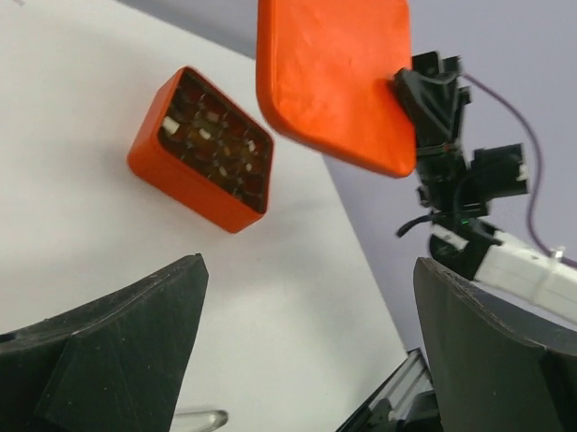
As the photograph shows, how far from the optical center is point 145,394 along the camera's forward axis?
4.02 inches

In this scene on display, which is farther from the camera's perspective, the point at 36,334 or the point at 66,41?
the point at 66,41

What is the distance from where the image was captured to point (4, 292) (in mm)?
357

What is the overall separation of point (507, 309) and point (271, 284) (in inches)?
20.95

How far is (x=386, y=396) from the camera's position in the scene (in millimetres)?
707

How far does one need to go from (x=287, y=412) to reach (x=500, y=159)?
1.325ft

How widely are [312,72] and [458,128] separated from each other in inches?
7.92

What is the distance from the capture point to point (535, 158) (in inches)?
27.74

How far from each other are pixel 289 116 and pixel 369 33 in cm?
14.0

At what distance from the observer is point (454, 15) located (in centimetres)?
77.4

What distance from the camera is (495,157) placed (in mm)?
418

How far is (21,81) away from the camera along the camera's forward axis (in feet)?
1.50

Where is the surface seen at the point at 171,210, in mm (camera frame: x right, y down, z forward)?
(-146, -6, 530)

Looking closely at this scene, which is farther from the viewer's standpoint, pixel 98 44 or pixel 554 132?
pixel 554 132

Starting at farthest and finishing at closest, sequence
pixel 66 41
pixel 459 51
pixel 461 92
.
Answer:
1. pixel 459 51
2. pixel 66 41
3. pixel 461 92

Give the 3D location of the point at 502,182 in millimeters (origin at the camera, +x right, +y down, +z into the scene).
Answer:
(230, -36, 416)

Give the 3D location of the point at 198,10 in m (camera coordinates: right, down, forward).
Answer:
(-0.158, -0.364, 0.733)

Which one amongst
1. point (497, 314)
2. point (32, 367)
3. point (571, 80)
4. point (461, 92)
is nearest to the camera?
point (32, 367)

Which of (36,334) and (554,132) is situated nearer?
(36,334)

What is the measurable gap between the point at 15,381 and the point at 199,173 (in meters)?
0.46

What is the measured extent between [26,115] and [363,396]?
60.5 cm

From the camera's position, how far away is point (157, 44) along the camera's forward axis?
0.66 metres

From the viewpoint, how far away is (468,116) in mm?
769
